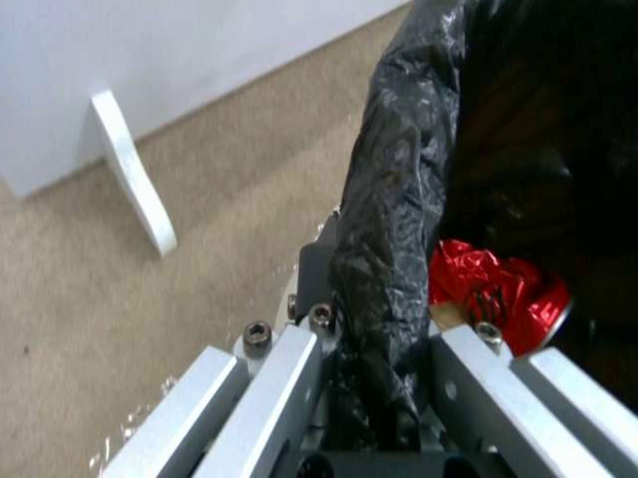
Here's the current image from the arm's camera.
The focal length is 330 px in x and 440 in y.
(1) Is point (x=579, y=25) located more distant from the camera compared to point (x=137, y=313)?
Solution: no
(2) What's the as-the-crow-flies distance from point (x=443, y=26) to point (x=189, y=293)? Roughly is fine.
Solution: 415 mm
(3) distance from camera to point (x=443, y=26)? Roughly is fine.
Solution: 102 mm
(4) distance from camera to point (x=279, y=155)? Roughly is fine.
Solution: 571 mm
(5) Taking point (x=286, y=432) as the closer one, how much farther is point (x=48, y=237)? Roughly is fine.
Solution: 337 mm
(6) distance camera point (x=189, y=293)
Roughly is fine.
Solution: 440 mm
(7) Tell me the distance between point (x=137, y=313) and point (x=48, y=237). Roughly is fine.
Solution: 134 mm
